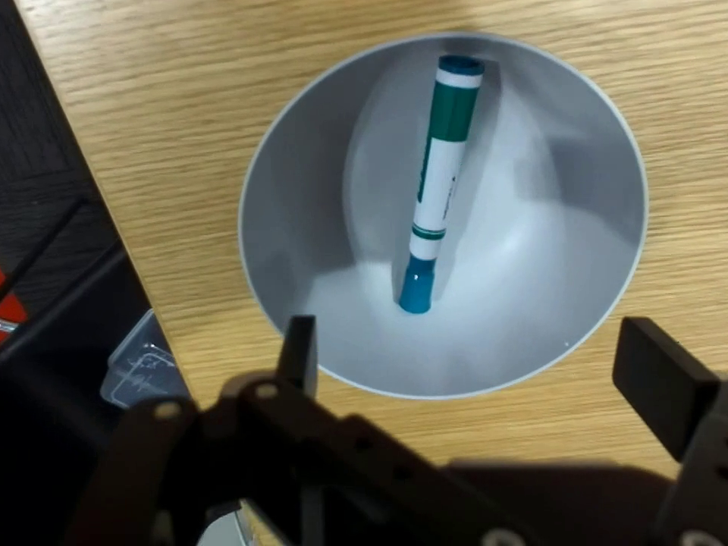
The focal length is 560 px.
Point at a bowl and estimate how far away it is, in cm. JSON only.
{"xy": [306, 205], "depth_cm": 27.8}
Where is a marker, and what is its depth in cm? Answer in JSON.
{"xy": [438, 178], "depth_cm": 25.6}
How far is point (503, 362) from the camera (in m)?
0.282
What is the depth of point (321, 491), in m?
0.093
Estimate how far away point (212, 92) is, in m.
0.266
